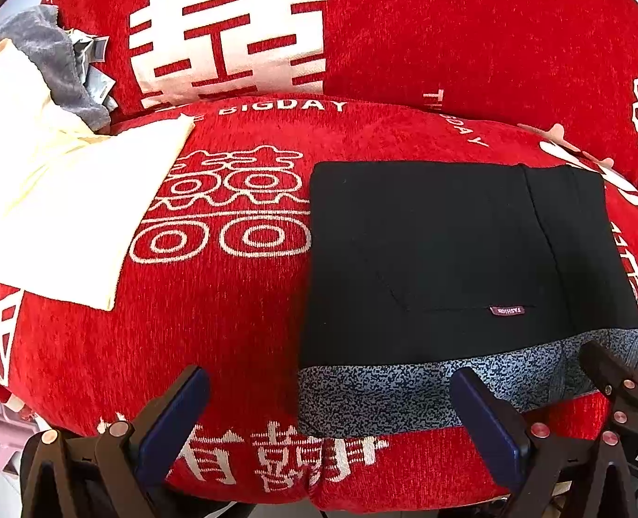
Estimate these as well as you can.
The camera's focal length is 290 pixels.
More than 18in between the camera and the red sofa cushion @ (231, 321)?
no
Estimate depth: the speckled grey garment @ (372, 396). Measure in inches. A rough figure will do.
about 5in
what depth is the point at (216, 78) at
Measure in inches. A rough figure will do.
about 16in
